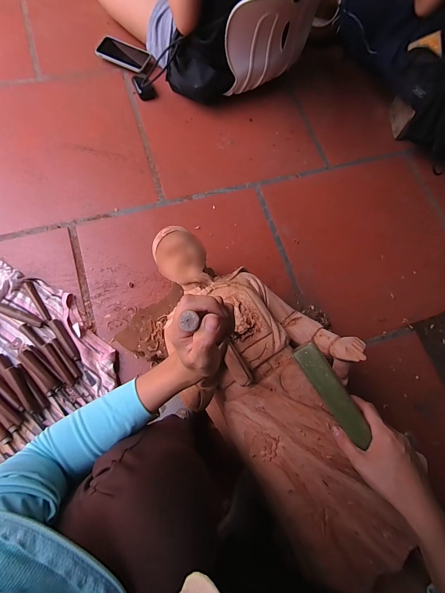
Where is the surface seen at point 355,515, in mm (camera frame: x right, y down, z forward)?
(178, 294, 369)

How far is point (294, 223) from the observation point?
796 millimetres

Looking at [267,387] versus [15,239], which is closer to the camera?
[267,387]

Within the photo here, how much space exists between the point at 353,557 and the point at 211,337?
382mm

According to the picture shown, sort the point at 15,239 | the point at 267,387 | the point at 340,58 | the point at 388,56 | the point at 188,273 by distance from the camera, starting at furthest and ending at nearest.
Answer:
the point at 340,58 → the point at 388,56 → the point at 15,239 → the point at 188,273 → the point at 267,387

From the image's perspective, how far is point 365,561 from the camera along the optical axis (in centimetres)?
36.5

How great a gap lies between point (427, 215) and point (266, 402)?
80.5 cm

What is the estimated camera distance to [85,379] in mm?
616

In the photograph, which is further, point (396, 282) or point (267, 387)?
point (396, 282)

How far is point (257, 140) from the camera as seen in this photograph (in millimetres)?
866

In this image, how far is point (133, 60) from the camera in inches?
35.84

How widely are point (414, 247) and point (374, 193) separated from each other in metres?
0.203

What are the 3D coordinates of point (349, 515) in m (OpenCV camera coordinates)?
(0.170, 0.292, 0.368)

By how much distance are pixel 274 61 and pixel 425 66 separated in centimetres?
39.9

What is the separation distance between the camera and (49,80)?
2.876 ft

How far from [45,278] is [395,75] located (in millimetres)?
1121

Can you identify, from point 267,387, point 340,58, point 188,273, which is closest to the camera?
point 267,387

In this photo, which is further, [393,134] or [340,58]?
[340,58]

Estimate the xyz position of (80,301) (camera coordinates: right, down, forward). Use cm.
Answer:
(-34.3, 1.3, 66.8)

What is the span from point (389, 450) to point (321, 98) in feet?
3.486

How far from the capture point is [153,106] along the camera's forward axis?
87.6 centimetres

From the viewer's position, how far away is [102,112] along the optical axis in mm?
850

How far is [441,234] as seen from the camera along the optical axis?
0.817 meters
